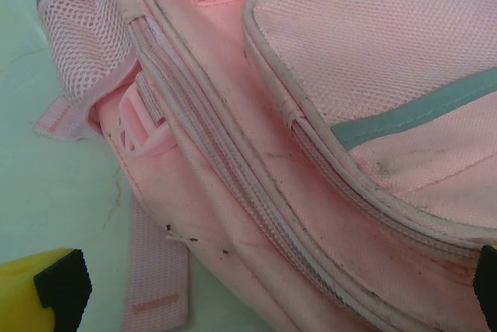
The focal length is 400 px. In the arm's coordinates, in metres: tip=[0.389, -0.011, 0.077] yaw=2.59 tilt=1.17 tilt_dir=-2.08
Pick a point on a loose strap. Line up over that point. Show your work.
Loose strap: at (155, 282)
Where the gripper would land: (295, 322)
Gap right in the picture ≈ -0.056 m
Gap up in the picture ≈ 0.019 m
Picture right, in the arm's axes = (cos(yaw), sin(yaw)) = (cos(2.59), sin(2.59)) = (-0.852, 0.524)
Picture up, in the arm's axes = (-sin(yaw), cos(yaw)) = (-0.524, -0.852)
Move = gap right · picture right + gap up · picture up = -0.056 · (-0.852, 0.524) + 0.019 · (-0.524, -0.852) = (0.038, -0.046) m
New position = tip + move = (0.389, -0.011) + (0.038, -0.046) = (0.427, -0.057) m
Length of the move = √(0.038² + (-0.046)²) = 0.060 m
Lined up before moving (within 0.02 m)? 0.060 ≥ 0.02, so no
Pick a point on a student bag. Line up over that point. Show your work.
Student bag: at (375, 61)
Where the gripper would land: (295, 322)
Gap right in the picture ≈ 0.034 m
Gap up in the picture ≈ 0.070 m
Picture right, in the arm's axes = (cos(yaw), sin(yaw)) = (cos(2.59), sin(2.59)) = (-0.852, 0.524)
Picture up, in the arm's axes = (-sin(yaw), cos(yaw)) = (-0.524, -0.852)
Move = gap right · picture right + gap up · picture up = 0.034 · (-0.852, 0.524) + 0.070 · (-0.524, -0.852) = (-0.066, -0.042) m
New position = tip + move = (0.389, -0.011) + (-0.066, -0.042) = (0.323, -0.053) m
Length of the move = √((-0.066)² + (-0.042)²) = 0.078 m
Lined up before moving (within 0.02 m)? 0.078 ≥ 0.02, so no
